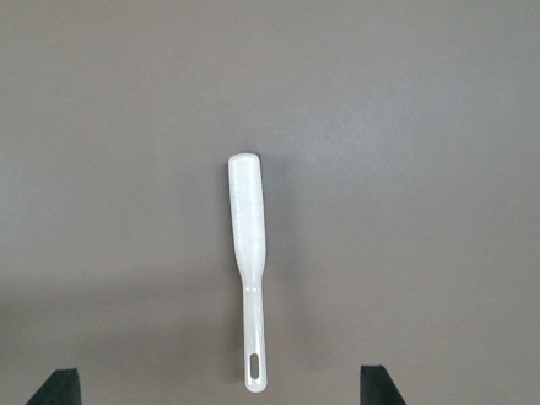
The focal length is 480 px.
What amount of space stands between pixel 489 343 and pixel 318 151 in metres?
0.327

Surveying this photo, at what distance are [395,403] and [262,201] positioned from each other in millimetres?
461

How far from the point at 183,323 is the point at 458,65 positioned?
19.06 inches

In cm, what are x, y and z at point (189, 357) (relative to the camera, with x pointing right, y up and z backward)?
(-10.6, -20.4, -62.0)

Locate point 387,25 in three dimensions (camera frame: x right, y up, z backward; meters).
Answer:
(0.149, 0.226, -0.608)

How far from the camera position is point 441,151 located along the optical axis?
61.1 cm

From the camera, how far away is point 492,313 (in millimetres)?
613

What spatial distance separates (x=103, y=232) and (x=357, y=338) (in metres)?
0.359

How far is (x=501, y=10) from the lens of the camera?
23.85 inches

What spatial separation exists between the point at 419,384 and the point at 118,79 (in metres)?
0.556

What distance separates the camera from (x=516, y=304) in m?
0.612

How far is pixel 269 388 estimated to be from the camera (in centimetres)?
61.9

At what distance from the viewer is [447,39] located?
0.607 meters

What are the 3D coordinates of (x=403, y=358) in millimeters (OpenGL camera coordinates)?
(171, -201, -615)

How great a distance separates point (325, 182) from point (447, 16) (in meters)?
0.260

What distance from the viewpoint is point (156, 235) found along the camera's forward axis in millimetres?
618

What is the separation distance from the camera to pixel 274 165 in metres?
0.614

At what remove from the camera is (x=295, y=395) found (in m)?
0.618
